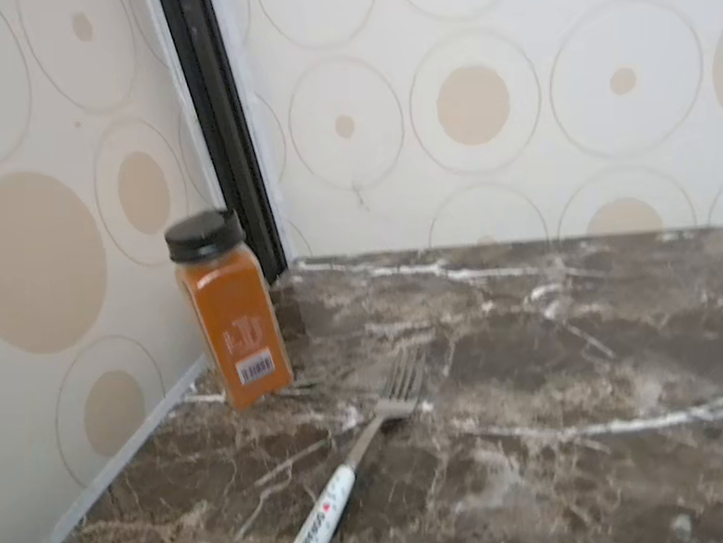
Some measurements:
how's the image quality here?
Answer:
Fairly well lit but a bit soft and blurry.
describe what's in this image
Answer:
A black-capped jar of orange powder and a fork with a white patterned handle sit on a brown marbled surface, in a corner with circle-patterned walls.
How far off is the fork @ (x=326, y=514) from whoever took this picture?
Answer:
0.268 m
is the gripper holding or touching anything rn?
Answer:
no gripper visible, nothing seen being held
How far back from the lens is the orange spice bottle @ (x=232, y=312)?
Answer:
0.354 m
